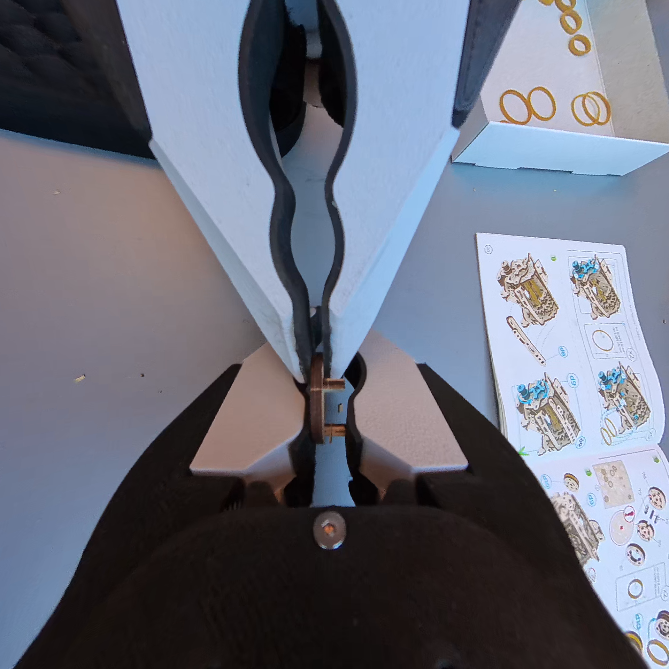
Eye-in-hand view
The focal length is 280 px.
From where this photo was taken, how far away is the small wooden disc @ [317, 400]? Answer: 0.072 m.
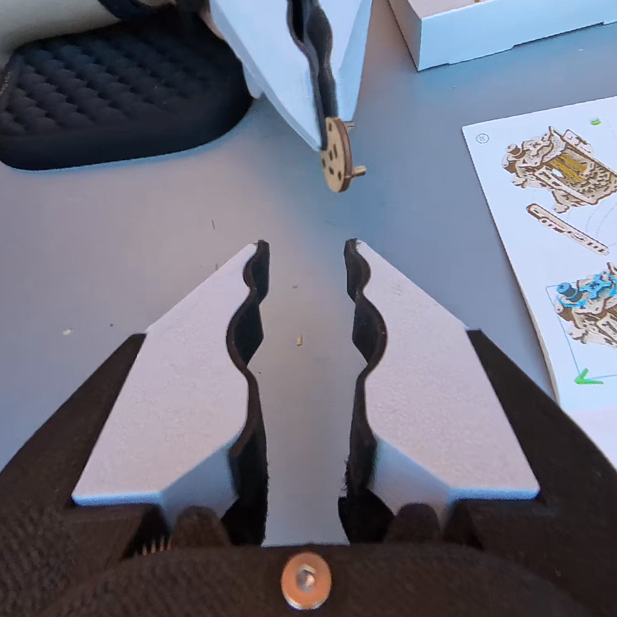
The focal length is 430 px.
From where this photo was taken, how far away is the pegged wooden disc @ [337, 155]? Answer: 0.144 m.
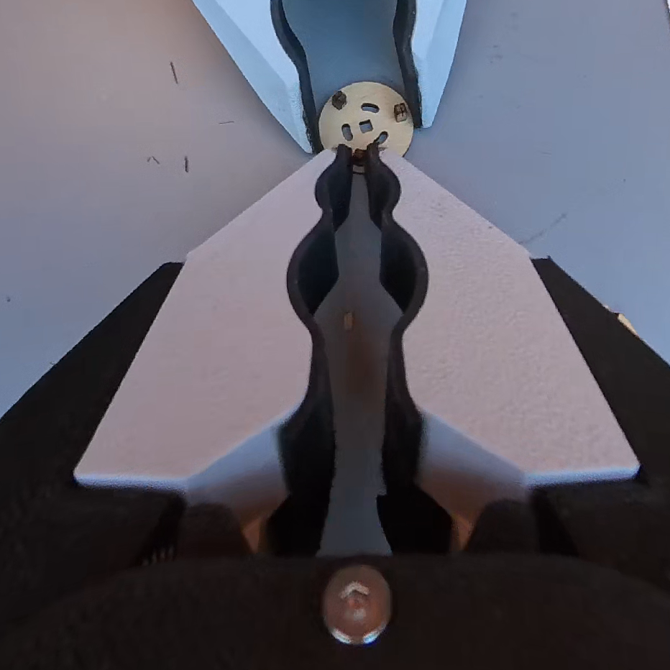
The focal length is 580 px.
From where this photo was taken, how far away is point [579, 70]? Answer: 0.146 m.
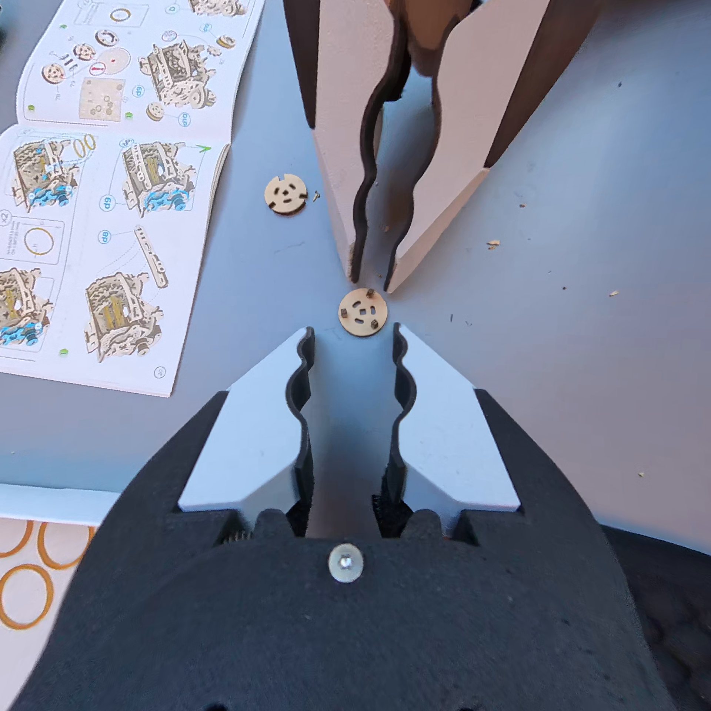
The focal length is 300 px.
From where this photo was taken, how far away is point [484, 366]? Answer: 0.152 m.
